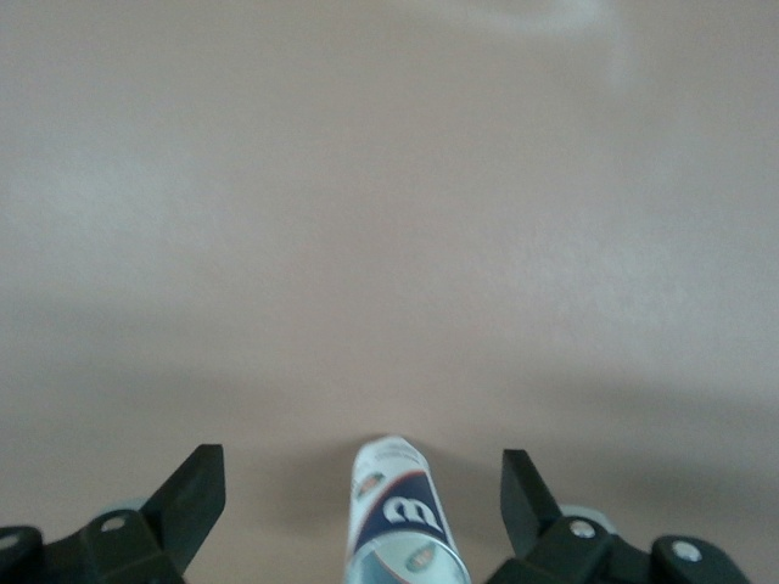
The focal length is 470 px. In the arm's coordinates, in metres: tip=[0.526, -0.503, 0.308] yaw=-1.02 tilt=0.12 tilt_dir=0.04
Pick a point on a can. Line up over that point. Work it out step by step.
Can: pixel (402, 542)
Where the gripper would land: (366, 363)
Error right in the image ≈ 0.020 m
Error up in the image ≈ -0.082 m
Image right, in the arm's axes = (cos(yaw), sin(yaw)) = (cos(-1.02), sin(-1.02)) = (0.523, -0.852)
Image up, in the arm's axes = (-sin(yaw), cos(yaw)) = (0.852, 0.523)
Move = error right * image right + error up * image up = 0.020 * (0.523, -0.852) + (-0.082) * (0.852, 0.523) = (-0.059, -0.060) m
New position = tip + move = (0.526, -0.503) + (-0.059, -0.060) = (0.467, -0.563) m
Distance to move = sqrt((-0.059)^2 + (-0.060)^2) = 0.084 m
Lined up before the move (within 0.02 m)? 0.084 >= 0.02, so no
